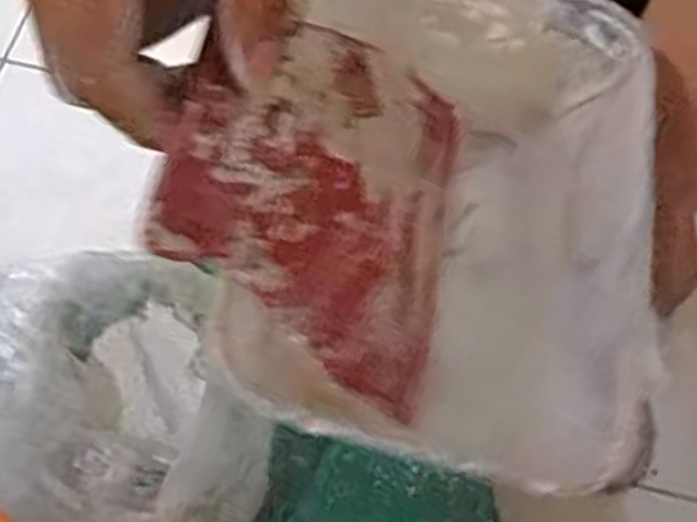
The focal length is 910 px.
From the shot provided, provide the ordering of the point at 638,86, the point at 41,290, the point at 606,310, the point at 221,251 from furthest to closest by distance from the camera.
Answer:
the point at 41,290 → the point at 638,86 → the point at 606,310 → the point at 221,251

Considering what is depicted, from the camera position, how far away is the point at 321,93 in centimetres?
27.9

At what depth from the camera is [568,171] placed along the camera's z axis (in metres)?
0.32

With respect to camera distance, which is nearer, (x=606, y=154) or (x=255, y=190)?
(x=255, y=190)

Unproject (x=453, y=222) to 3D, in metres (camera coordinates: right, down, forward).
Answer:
(0.036, -0.013, 0.313)

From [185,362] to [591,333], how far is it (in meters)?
0.35

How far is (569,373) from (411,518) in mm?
287

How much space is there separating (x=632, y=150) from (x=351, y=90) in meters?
0.09

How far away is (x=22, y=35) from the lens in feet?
3.18

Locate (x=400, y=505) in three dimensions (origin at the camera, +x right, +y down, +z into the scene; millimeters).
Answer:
(30, 143, 529)

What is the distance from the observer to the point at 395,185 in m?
0.30

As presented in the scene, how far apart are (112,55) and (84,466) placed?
0.35 m

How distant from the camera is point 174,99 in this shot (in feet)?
0.78

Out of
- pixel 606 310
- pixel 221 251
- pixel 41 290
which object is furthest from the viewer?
pixel 41 290

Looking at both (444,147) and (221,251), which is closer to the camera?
(221,251)

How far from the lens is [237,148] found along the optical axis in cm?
24.9

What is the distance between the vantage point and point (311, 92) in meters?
0.28

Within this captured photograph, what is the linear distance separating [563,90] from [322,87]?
0.321 ft

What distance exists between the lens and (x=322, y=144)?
0.27m

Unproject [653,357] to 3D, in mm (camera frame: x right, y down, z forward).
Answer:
(82, 26, 251)

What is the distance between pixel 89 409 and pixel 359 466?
165 millimetres

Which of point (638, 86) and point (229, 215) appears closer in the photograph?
point (229, 215)

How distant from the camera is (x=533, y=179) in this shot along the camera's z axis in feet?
1.06
